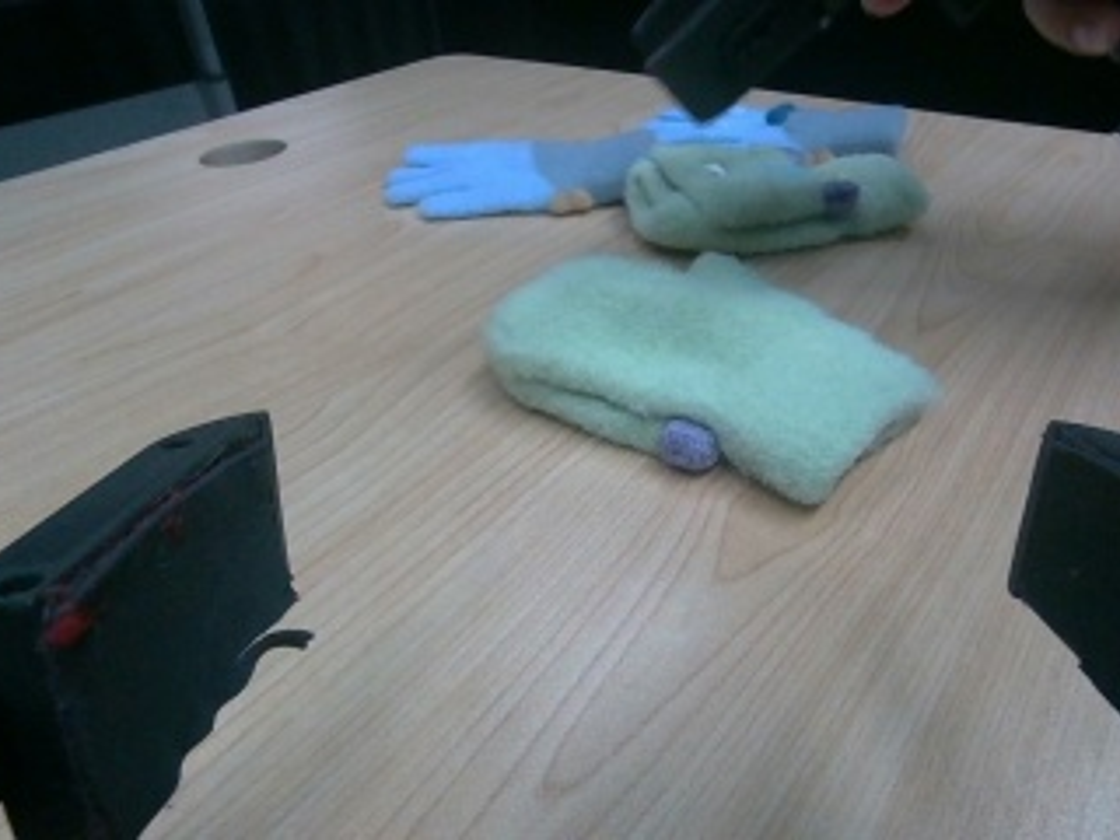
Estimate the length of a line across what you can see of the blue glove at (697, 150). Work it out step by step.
True size ≈ 25.2 cm
Edge pixels: (385, 194), (905, 122)
Size in pixels = √((905 - 385)² + (194 - 122)²) = 525 px
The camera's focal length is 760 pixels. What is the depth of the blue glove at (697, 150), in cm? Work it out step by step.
Distance from the camera = focal length × true size / size in pixels = 760 × 25.2 / 525 = 36.5 cm
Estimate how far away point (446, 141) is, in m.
0.440
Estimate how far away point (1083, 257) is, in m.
0.280
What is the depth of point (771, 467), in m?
0.179
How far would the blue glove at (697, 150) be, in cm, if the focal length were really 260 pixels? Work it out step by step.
Distance from the camera = focal length × true size / size in pixels = 260 × 25.2 / 525 = 12.5 cm
